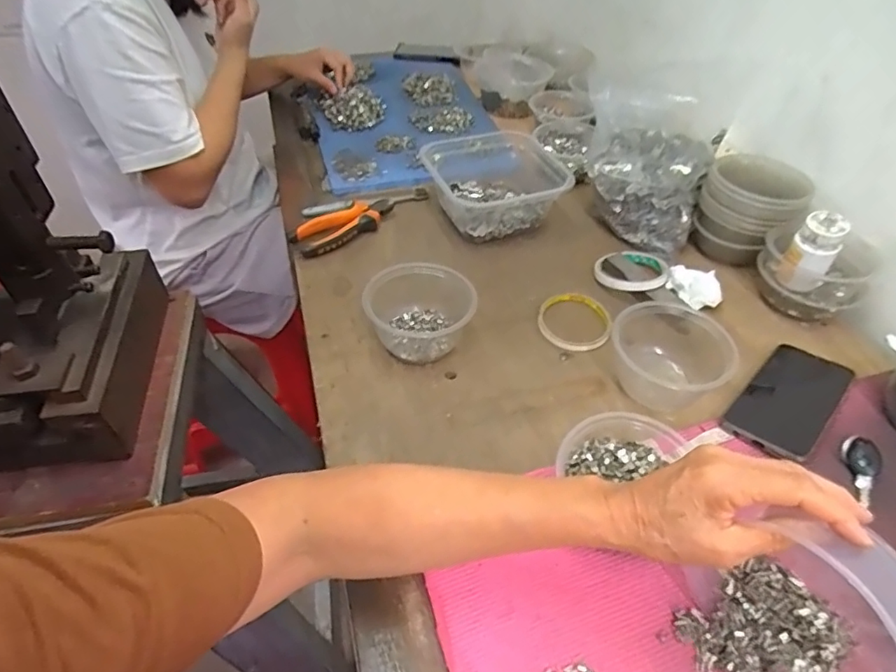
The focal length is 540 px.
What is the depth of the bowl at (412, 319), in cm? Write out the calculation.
Edges: (362, 306), (477, 306)
True size ≈ 12.3 cm
Size in the image = 477 - 362 = 115 px
Distance = focal length * true size / size in the image = 540 * 12.3 / 115 = 57.8 cm
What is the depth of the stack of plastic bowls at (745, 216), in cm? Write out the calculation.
Edges: (771, 159), (726, 264)
True size ≈ 14.4 cm
Size in the image = sqrt((771 - 726)^2 + (264 - 159)^2) = 114 px
Distance = focal length * true size / size in the image = 540 * 14.4 / 114 = 68.2 cm
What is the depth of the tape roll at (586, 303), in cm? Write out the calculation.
Edges: (536, 321), (611, 321)
True size ≈ 8.5 cm
Size in the image = 611 - 536 = 75 px
Distance = focal length * true size / size in the image = 540 * 8.5 / 75 = 61.2 cm
